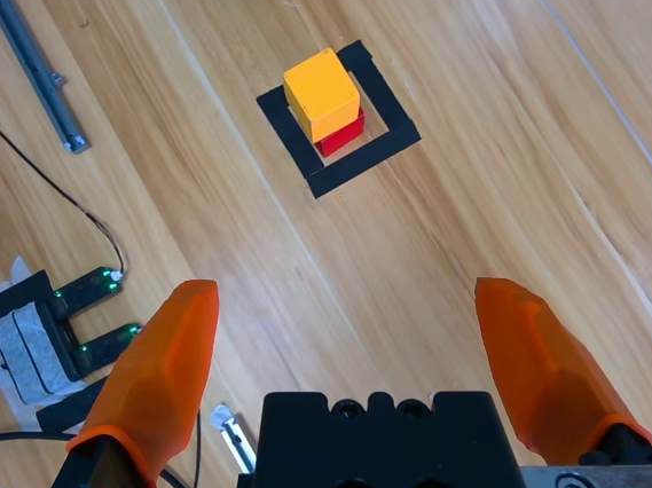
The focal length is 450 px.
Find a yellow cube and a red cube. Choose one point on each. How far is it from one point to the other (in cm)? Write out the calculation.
Yellow cube: at (321, 91), depth ≈ 30.0 cm
Red cube: at (342, 135), depth ≈ 35.1 cm
Difference across the image ≈ 2.1 cm
Depth difference = 35.1 - 30.0 = 5.1 cm
Distance = √(difference across the image² + depth difference²) = √(2.1² + 5.1²) = 5.5 cm
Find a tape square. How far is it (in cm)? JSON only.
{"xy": [359, 167], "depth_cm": 37.6}
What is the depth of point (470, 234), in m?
0.37
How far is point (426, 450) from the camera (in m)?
0.07
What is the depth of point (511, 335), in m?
0.12
